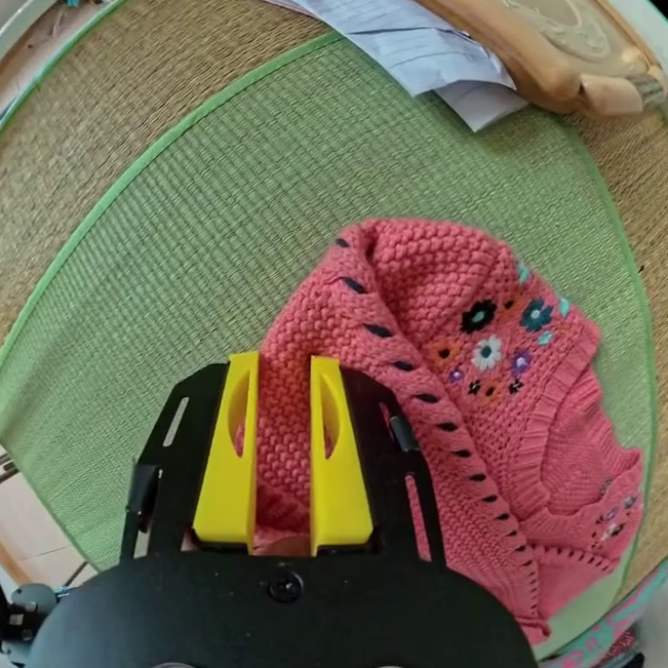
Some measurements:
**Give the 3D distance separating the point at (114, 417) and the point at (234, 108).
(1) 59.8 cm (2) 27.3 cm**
2

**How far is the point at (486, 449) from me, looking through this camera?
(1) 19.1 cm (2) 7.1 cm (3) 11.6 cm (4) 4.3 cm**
1

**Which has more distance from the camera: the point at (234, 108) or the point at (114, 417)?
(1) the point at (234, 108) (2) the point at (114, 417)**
2

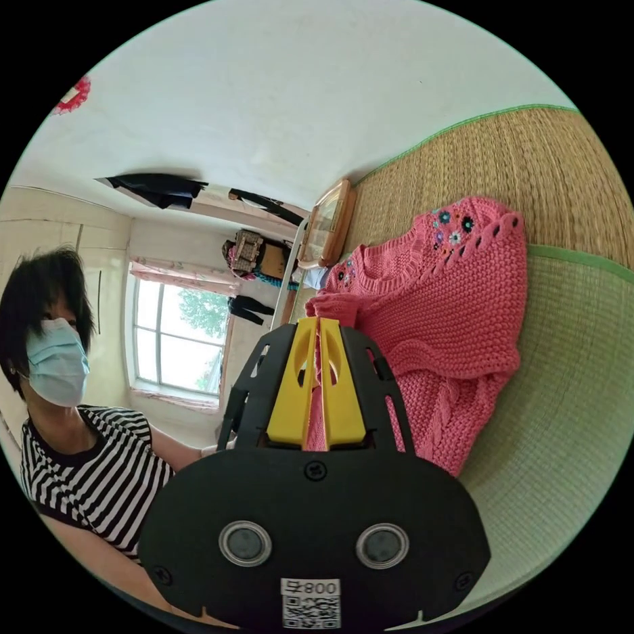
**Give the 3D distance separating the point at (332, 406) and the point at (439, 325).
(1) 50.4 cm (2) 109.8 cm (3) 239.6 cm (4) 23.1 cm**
4

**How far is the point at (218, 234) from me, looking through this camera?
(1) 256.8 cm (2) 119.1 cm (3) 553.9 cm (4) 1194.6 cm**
1

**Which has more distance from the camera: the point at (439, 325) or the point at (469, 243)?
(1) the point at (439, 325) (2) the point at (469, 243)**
1

